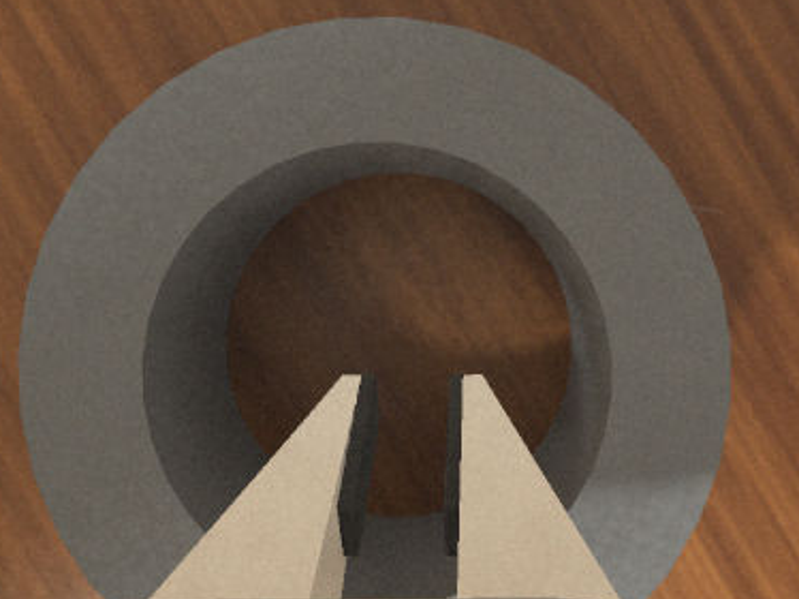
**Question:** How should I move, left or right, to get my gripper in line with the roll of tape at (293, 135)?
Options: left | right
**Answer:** left

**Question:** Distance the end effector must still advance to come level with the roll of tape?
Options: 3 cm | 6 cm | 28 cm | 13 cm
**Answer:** 3 cm

